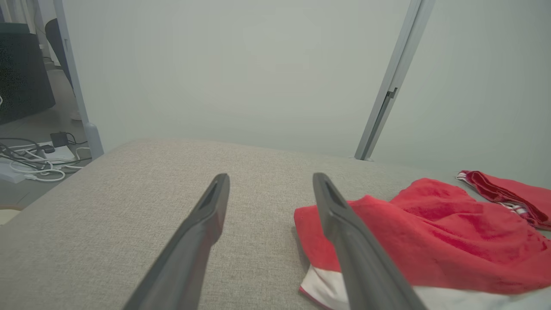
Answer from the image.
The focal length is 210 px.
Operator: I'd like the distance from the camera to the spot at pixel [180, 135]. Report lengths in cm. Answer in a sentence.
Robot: Seen from the camera, the spot at pixel [180, 135] lies at a depth of 74.6 centimeters.
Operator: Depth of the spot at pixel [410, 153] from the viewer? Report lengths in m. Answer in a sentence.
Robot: From where the picture was taken, the spot at pixel [410, 153] is about 0.790 meters away.
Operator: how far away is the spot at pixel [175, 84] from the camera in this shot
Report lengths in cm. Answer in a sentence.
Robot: From the viewpoint of this photo, the spot at pixel [175, 84] is 66.6 centimeters away.
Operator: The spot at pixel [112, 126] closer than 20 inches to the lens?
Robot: No
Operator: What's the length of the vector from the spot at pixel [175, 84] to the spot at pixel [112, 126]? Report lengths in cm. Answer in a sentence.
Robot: The distance separating the spot at pixel [175, 84] and the spot at pixel [112, 126] is roughly 30.1 centimeters.
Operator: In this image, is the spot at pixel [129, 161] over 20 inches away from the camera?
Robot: No
